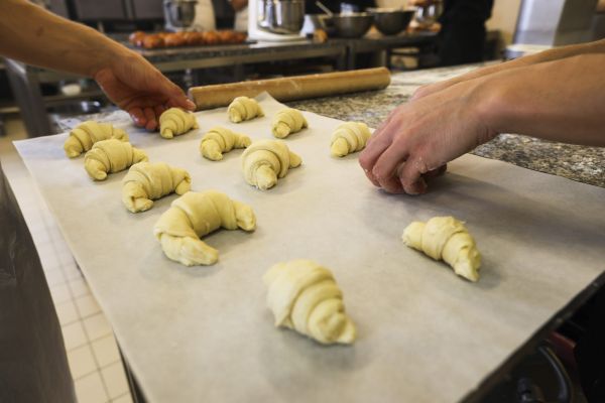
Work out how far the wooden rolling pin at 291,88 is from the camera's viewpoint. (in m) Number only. 0.876
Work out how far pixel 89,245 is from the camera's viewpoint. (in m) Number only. 0.502
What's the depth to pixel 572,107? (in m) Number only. 0.421
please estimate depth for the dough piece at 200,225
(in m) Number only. 0.502
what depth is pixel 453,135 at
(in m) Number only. 0.472
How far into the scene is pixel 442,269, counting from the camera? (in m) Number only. 0.461
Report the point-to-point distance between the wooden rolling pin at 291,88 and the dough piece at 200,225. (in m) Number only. 0.438
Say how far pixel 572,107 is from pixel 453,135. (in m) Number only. 0.097
